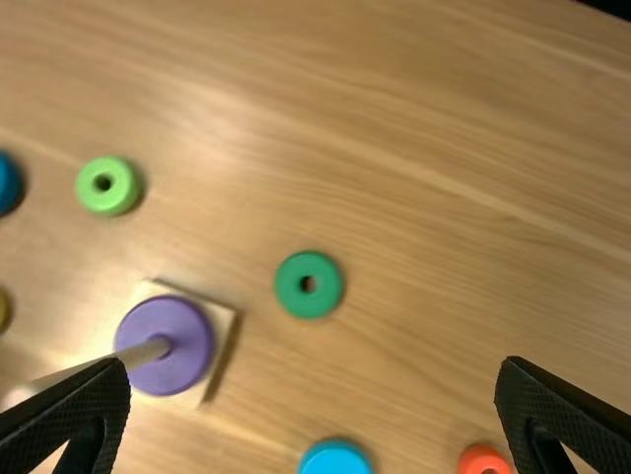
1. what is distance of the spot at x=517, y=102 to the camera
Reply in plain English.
37.1 centimetres, roughly.
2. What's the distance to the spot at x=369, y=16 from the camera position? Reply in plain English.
It's roughly 38.0 centimetres from the lens.
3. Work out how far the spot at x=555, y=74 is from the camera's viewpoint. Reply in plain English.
37.6 centimetres.
